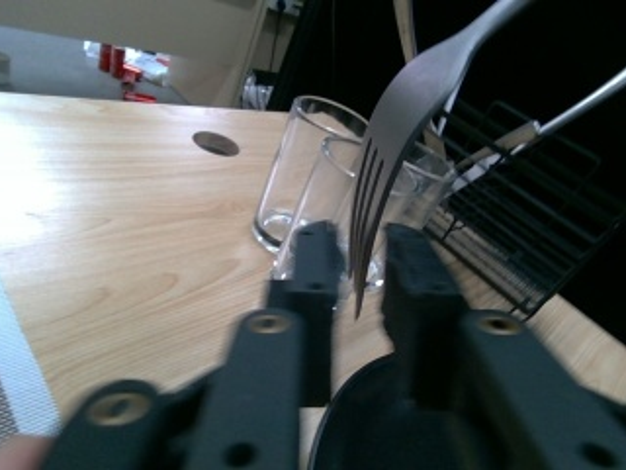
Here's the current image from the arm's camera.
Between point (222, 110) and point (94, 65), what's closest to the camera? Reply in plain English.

Closer: point (222, 110)

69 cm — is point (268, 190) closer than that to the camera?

yep

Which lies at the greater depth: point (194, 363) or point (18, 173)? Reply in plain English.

Point (18, 173) is the farther one.

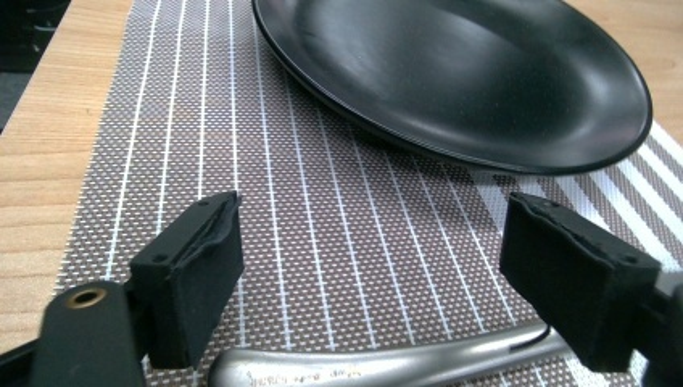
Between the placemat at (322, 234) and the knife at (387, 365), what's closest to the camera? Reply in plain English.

Closer: the knife

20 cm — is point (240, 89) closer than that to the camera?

yep

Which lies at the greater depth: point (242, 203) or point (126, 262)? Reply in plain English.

Point (242, 203) is the farther one.

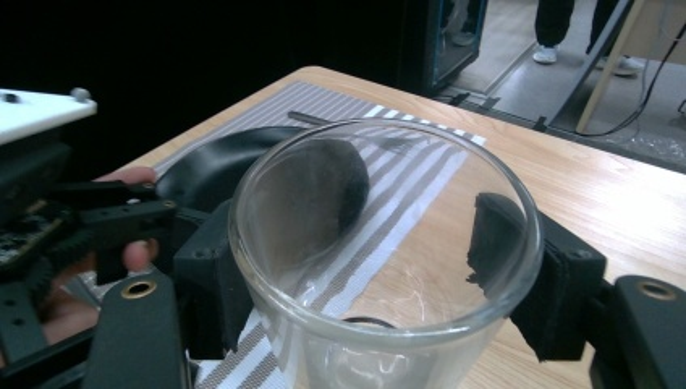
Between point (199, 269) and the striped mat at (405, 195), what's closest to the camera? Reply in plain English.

Closer: point (199, 269)

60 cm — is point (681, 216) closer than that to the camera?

yep

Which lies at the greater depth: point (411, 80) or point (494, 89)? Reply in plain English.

Point (494, 89) is the farther one.

